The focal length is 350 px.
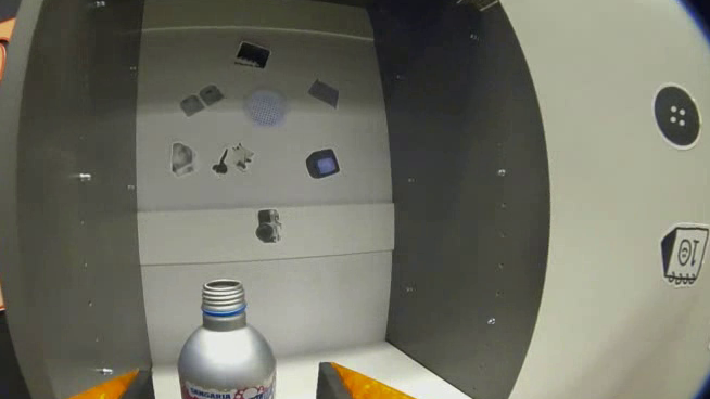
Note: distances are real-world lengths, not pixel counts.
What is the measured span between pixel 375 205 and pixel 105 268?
1.126ft

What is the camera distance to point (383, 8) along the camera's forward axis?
46.9 cm

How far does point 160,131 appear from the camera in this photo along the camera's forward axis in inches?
14.68

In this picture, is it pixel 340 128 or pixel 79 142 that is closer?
pixel 79 142

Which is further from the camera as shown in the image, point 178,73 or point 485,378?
point 178,73

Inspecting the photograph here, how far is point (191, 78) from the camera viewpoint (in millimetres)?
394

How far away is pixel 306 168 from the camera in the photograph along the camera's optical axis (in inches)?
17.60

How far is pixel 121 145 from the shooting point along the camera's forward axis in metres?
0.285

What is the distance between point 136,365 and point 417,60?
527mm

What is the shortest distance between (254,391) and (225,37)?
18.84 inches

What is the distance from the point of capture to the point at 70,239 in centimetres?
15.2

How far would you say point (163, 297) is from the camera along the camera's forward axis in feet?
1.144

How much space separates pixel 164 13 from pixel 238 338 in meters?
0.494

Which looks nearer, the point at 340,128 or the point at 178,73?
the point at 178,73

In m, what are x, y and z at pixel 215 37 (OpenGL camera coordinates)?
(-0.174, 0.264, -0.412)

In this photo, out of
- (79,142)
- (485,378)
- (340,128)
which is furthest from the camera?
(340,128)

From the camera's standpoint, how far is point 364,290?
0.466 meters

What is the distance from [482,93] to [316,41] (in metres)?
0.272

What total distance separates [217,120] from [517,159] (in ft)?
1.145

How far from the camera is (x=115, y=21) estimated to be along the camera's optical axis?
0.239 meters

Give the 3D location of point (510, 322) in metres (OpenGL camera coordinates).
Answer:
(0.162, -0.126, -0.297)

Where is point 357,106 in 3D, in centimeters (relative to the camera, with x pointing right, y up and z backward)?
(1.0, 15.0, -48.9)

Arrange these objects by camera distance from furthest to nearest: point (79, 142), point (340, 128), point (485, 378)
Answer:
1. point (340, 128)
2. point (485, 378)
3. point (79, 142)
